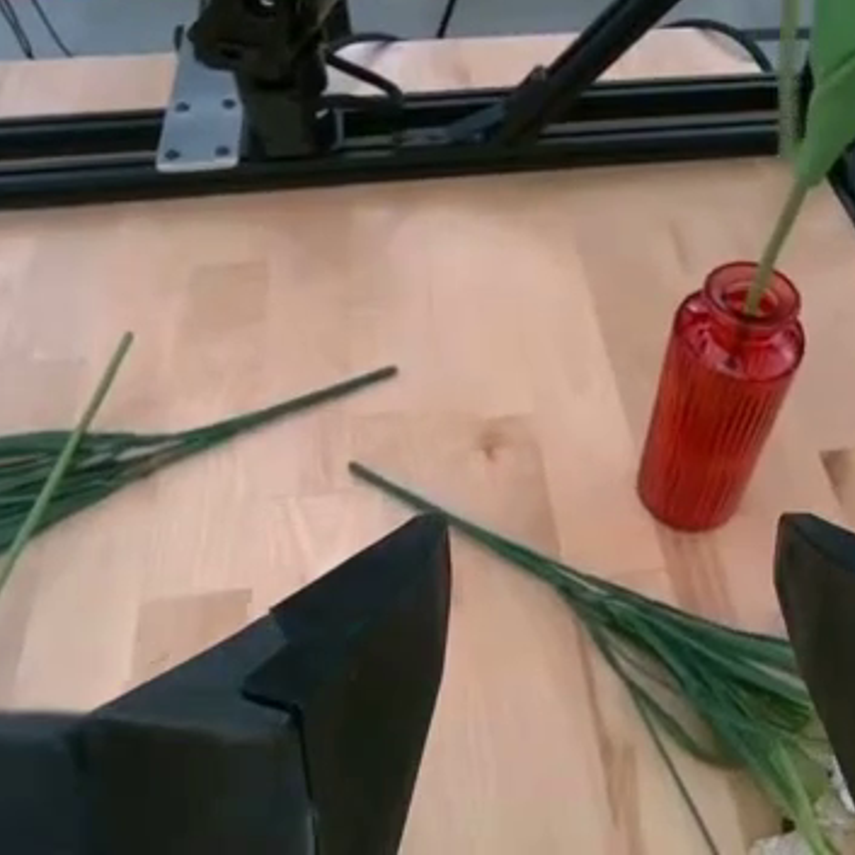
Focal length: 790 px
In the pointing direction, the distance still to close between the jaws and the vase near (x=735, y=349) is 19 centimetres.
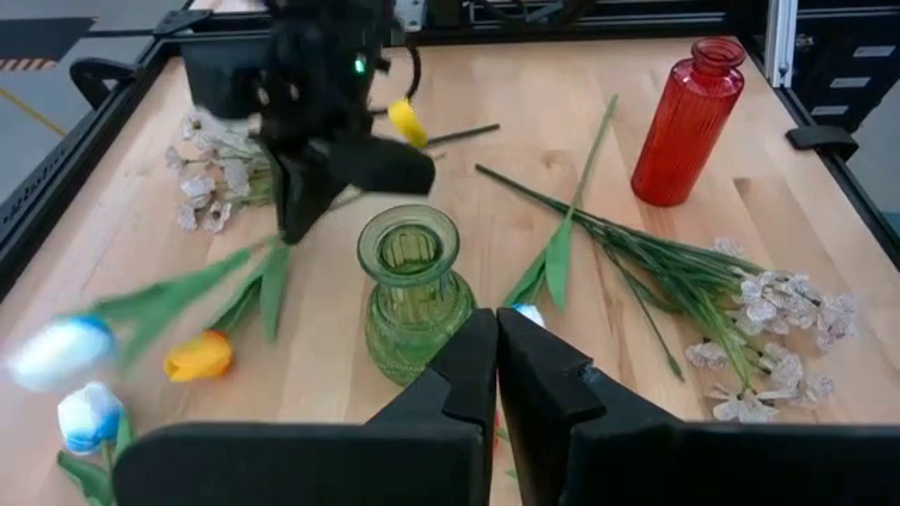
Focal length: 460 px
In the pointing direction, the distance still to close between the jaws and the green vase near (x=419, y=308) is 12 centimetres.
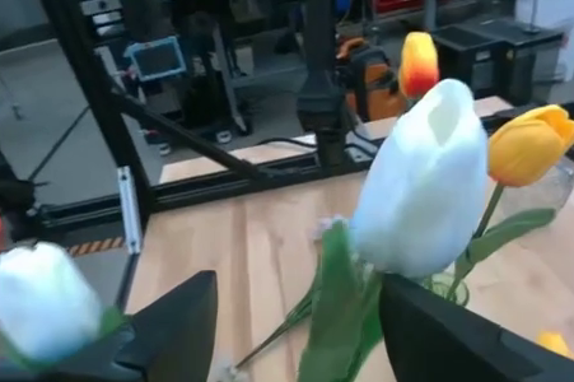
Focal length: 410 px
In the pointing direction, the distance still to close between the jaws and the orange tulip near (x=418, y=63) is 22 centimetres.
